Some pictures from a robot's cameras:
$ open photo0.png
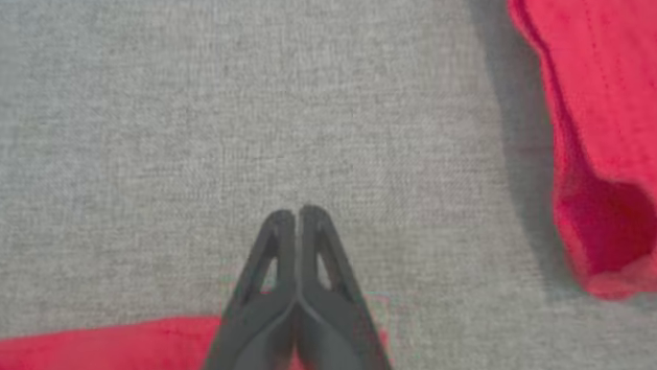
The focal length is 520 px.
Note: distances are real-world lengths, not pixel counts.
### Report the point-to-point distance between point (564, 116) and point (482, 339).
The straight-line distance between point (564, 116) and point (482, 339) is 54 mm.

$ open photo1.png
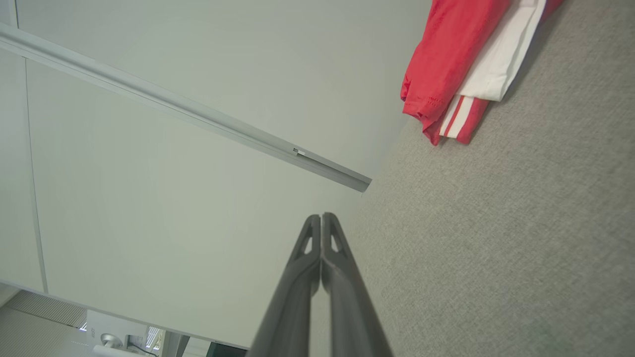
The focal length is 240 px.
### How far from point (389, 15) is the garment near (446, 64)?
Measured in 3D, the distance from the garment near (446, 64) to point (389, 15) is 427 mm.

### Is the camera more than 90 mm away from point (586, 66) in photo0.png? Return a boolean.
True

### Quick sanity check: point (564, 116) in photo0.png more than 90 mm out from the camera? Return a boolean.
True

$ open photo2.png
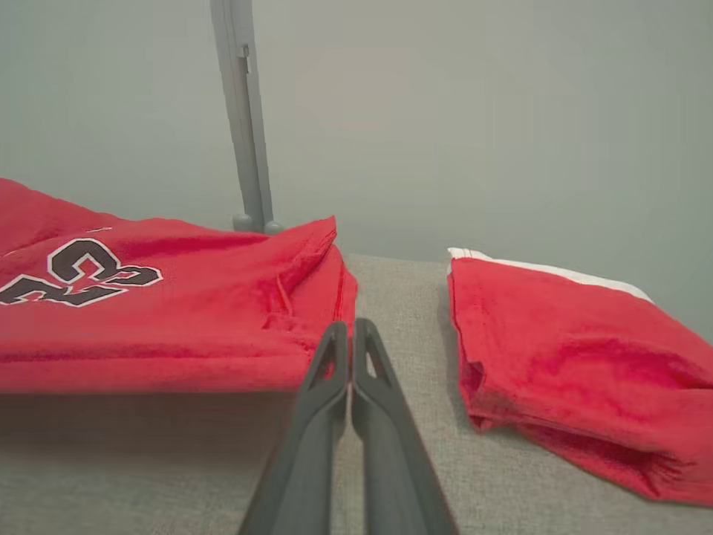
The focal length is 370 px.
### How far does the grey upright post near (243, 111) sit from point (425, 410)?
The grey upright post near (243, 111) lies at a distance from point (425, 410) of about 534 mm.

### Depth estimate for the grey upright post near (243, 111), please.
The grey upright post near (243, 111) has a depth from the camera of 574 mm.

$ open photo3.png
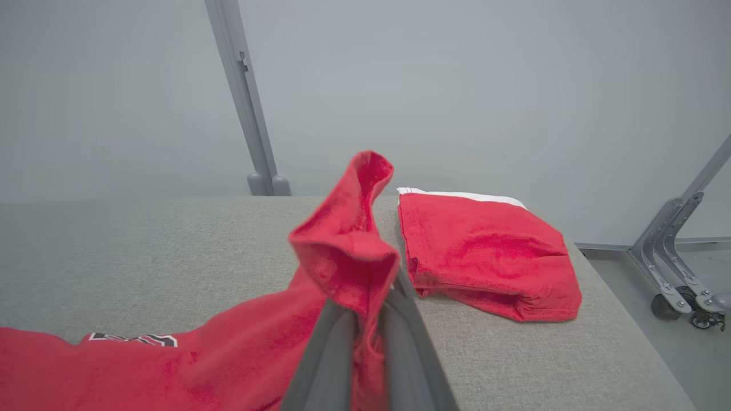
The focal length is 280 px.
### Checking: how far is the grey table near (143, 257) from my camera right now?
The depth of the grey table near (143, 257) is 302 mm.

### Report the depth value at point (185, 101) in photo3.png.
From where the picture was taken, point (185, 101) in photo3.png is about 594 mm away.

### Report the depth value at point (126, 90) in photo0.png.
Relative to the camera, point (126, 90) in photo0.png sits at a depth of 147 mm.

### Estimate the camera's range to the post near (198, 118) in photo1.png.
From the lens, the post near (198, 118) in photo1.png is about 688 mm away.

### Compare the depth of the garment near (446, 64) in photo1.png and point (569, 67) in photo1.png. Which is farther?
Between the garment near (446, 64) in photo1.png and point (569, 67) in photo1.png, the more distant from the lens is the garment near (446, 64) in photo1.png.

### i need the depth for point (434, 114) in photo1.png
In camera coordinates, point (434, 114) in photo1.png has a depth of 240 mm.

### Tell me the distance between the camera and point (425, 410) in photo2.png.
Point (425, 410) in photo2.png sits 202 mm from the camera.

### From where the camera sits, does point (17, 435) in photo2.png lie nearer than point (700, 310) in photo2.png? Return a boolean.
True

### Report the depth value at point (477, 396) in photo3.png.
The range from the camera to point (477, 396) in photo3.png is 198 mm.

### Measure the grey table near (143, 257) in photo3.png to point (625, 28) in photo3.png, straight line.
Between the grey table near (143, 257) in photo3.png and point (625, 28) in photo3.png, the distance is 771 mm.

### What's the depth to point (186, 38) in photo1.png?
The distance between the camera and point (186, 38) in photo1.png comes out to 580 mm.

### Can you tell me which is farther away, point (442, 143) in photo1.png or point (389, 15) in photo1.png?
Ranking point (442, 143) in photo1.png and point (389, 15) in photo1.png by depth, the farther comes out as point (389, 15) in photo1.png.

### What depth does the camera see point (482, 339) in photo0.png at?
The distance between the lens and point (482, 339) in photo0.png is 126 mm.

